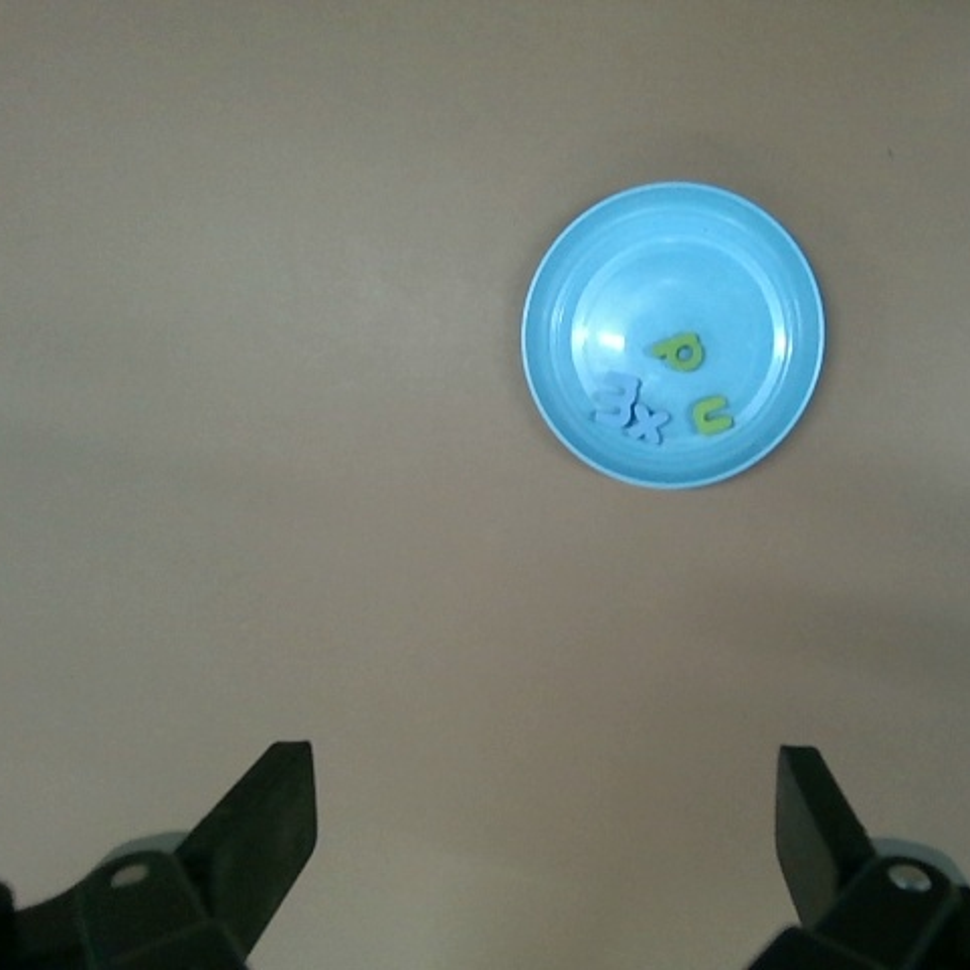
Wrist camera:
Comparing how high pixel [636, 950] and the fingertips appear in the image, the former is lower.
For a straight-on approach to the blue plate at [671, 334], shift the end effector 0.06 metres right and 0.14 metres up.
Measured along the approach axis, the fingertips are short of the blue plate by 0.38 metres.
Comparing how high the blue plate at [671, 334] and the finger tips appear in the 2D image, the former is higher.
